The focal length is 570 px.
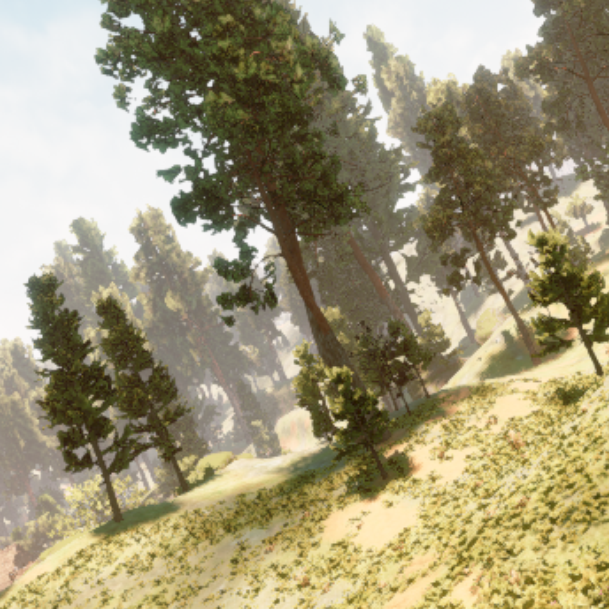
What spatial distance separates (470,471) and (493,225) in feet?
94.9

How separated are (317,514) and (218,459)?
80.4 ft

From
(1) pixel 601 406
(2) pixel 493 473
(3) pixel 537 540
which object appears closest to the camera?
(3) pixel 537 540

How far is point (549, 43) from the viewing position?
6123cm

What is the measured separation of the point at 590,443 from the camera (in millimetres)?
16264

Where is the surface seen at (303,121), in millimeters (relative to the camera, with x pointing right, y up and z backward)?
(100, 11716, -35613)

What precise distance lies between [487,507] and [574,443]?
3.98m

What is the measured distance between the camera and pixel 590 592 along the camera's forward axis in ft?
39.6

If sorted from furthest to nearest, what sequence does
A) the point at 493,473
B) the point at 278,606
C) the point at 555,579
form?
the point at 278,606 → the point at 493,473 → the point at 555,579

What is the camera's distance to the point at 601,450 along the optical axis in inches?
617

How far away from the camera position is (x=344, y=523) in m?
26.8

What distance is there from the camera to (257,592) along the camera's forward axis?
2533 centimetres

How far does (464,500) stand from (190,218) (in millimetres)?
23665

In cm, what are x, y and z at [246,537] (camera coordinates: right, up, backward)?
(-278, -1199, -3059)

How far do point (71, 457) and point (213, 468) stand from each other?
53.2 feet

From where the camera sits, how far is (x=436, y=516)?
73.2 feet

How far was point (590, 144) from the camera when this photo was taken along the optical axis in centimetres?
6758

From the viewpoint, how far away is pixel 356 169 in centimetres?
7842

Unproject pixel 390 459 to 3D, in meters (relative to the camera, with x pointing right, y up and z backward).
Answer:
(4.77, -8.24, -30.57)

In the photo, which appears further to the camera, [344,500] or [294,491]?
[294,491]

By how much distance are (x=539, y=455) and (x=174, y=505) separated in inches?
1065

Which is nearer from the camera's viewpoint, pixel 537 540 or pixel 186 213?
pixel 537 540

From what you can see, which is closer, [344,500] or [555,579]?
[555,579]
